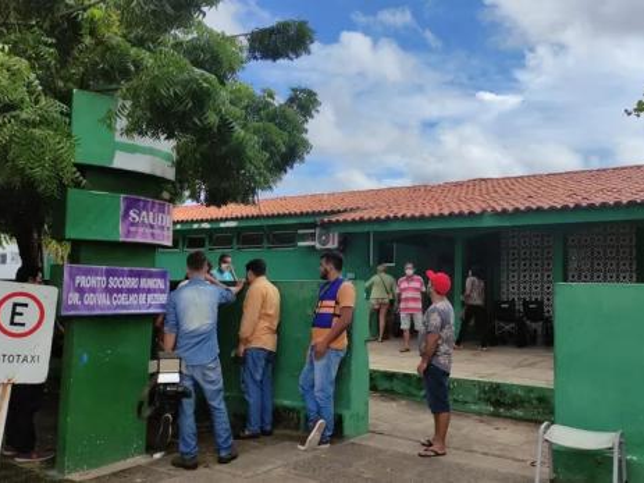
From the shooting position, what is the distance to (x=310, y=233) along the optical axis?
15413mm

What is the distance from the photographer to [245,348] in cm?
645

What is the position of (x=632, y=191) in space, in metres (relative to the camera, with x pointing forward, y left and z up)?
(10.95, -5.27, 0.85)

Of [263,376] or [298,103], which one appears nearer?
[263,376]

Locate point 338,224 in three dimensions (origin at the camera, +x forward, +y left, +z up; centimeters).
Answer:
(1388, -35, 35)

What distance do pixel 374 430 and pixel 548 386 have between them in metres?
2.08

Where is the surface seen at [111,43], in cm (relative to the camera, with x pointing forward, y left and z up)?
(614, 191, 180)

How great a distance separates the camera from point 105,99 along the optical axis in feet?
18.1

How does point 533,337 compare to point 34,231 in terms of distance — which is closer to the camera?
point 34,231

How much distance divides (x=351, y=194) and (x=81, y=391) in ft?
46.8

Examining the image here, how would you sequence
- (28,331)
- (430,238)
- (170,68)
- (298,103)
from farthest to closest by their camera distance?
(430,238) > (298,103) > (170,68) > (28,331)

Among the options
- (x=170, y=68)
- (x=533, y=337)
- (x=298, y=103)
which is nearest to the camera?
(x=170, y=68)

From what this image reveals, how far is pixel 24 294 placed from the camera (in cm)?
414

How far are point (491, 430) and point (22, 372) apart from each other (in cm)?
465

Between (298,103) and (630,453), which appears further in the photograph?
(298,103)

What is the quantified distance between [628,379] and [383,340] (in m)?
8.33

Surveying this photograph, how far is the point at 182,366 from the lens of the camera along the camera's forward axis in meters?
5.79

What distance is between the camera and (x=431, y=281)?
5884mm

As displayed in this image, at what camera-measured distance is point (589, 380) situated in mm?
4784

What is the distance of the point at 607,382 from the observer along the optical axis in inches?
185

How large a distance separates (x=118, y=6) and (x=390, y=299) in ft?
26.9

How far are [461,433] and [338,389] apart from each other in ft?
4.57

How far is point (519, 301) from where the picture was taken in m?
13.2
